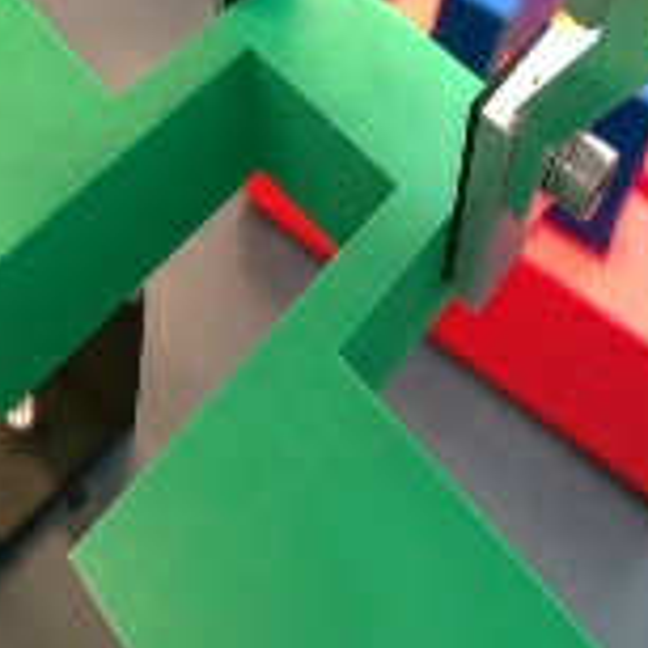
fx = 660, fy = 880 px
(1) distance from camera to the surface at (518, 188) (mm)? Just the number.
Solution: 119
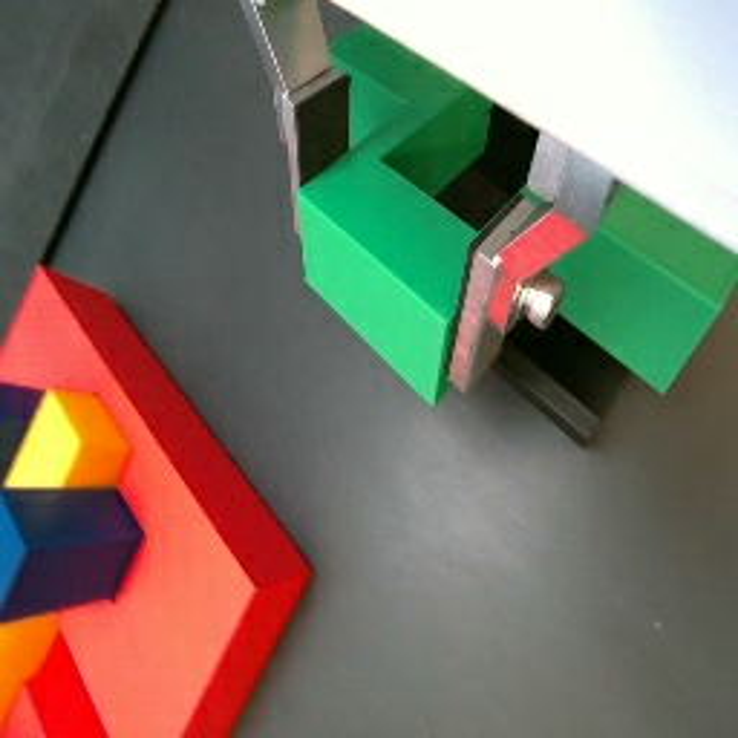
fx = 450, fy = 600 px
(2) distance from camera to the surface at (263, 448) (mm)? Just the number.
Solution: 268
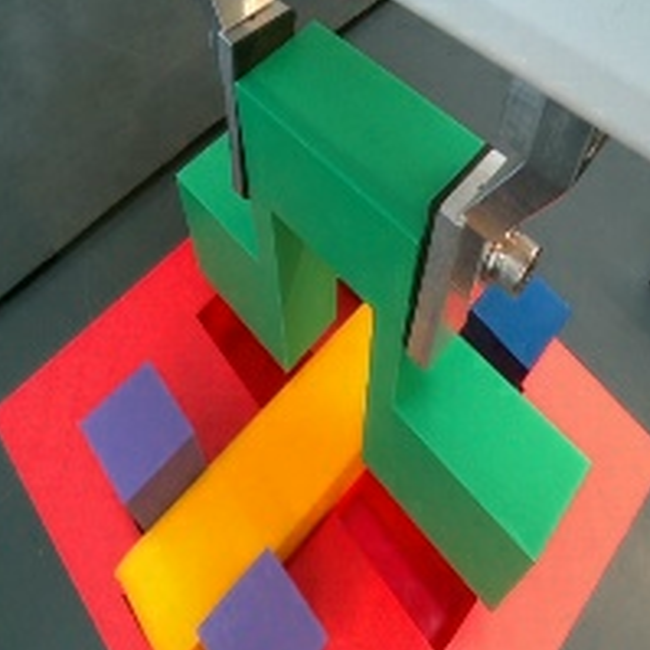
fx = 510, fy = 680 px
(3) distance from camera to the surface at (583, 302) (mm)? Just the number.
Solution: 341
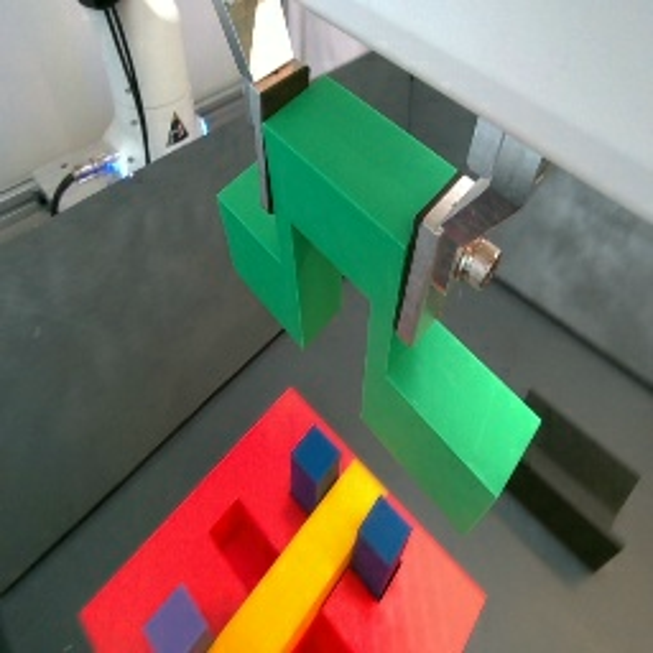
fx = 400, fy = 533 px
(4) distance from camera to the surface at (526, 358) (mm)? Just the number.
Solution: 531
